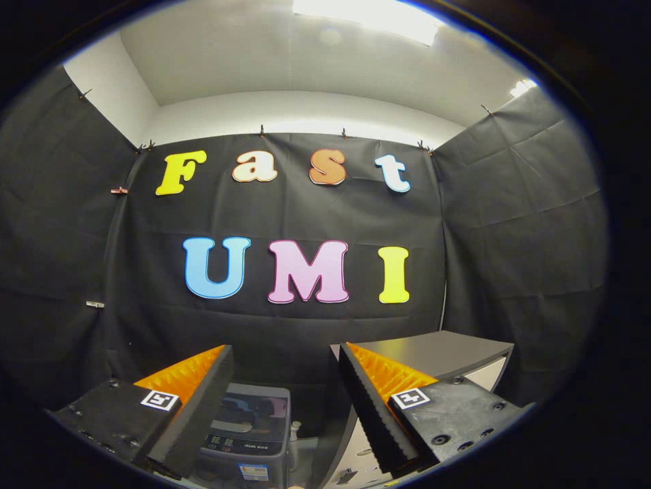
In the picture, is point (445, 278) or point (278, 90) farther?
point (278, 90)

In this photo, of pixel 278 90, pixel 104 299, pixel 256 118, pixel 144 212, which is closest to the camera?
pixel 104 299

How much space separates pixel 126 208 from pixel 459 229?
5.954 feet

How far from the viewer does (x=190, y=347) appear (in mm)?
718

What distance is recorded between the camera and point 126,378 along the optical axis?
21.77 inches

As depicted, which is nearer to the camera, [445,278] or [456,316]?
[456,316]

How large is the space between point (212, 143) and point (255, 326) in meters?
1.154

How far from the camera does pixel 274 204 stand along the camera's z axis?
99.6 centimetres

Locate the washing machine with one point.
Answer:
(249, 435)

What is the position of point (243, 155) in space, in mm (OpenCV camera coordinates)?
(-420, -562, 1054)

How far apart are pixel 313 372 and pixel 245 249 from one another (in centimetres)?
68.0

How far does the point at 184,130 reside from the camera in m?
1.657

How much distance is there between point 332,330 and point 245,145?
1.181 meters

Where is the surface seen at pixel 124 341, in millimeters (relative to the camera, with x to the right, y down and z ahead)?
(-944, 538, 632)

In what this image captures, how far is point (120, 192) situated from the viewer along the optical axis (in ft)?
2.544

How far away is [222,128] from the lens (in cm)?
174.0

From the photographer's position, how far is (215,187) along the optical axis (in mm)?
967

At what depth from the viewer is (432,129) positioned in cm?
239.3
